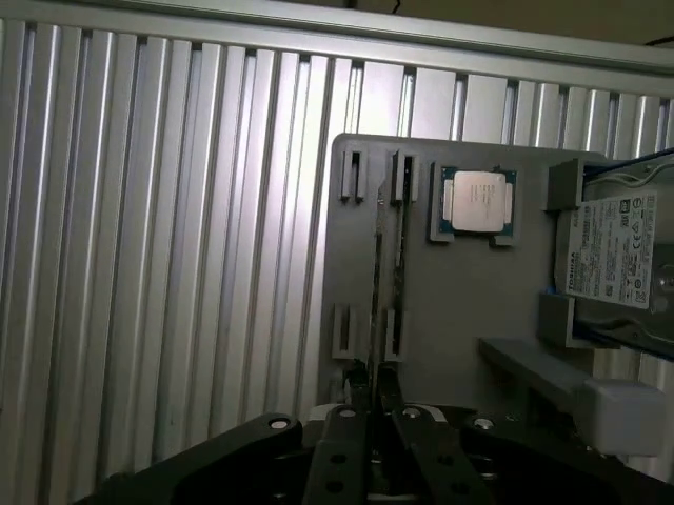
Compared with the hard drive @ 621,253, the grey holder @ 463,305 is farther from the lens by 7.3 cm.
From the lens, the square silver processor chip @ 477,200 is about 28.7 cm away.
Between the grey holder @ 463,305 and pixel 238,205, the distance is 18.1 cm.
